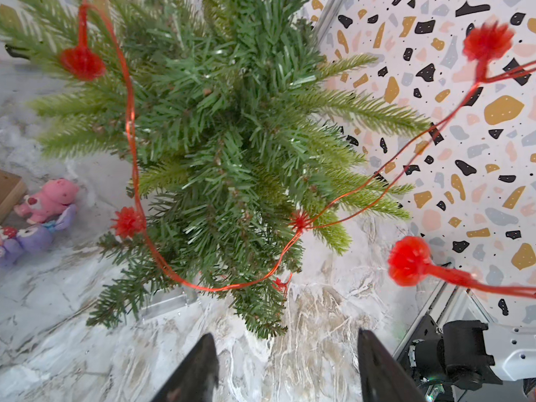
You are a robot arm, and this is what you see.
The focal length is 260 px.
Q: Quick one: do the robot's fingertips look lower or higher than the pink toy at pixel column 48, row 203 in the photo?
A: Lower.
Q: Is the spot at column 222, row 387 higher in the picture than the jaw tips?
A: No.
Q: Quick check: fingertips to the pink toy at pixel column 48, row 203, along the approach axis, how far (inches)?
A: ~9.0 in.
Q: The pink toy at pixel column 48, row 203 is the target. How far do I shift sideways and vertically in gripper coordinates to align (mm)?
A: Left 307 mm; down 64 mm.
